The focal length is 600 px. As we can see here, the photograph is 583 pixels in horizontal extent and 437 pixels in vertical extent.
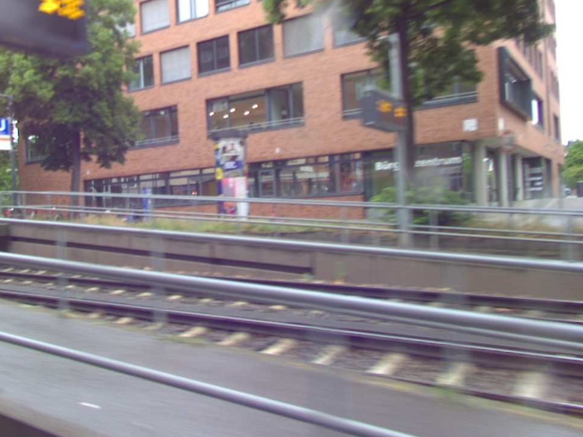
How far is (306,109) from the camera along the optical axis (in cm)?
3069

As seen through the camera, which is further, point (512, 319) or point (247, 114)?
point (247, 114)

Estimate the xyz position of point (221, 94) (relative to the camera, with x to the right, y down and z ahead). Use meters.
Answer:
(-3.84, -6.67, 32.89)

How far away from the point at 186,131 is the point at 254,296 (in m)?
25.6

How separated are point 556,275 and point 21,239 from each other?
13.0m

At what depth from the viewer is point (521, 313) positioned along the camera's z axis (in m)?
8.03

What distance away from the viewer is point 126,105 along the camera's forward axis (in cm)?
2897

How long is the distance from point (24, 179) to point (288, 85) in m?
21.3

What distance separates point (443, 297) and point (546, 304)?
1373 mm

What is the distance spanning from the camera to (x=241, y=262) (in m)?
12.9

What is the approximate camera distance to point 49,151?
2784 centimetres

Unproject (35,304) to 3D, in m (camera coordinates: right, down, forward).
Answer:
(-4.34, 1.44, 9.67)

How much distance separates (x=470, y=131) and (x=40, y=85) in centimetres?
1813

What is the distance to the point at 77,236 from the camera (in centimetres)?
1493

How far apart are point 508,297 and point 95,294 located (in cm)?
670

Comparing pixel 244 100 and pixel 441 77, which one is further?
pixel 244 100

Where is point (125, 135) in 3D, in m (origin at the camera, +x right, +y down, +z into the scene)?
(-7.88, -3.88, 27.79)

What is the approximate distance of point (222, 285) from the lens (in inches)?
463

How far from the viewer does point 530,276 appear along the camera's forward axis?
34.3 ft

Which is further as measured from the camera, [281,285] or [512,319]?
[281,285]

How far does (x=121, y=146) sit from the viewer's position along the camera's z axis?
28143 millimetres

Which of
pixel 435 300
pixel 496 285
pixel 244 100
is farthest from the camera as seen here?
pixel 244 100

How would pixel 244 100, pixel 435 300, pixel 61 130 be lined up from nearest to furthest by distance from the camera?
1. pixel 435 300
2. pixel 61 130
3. pixel 244 100
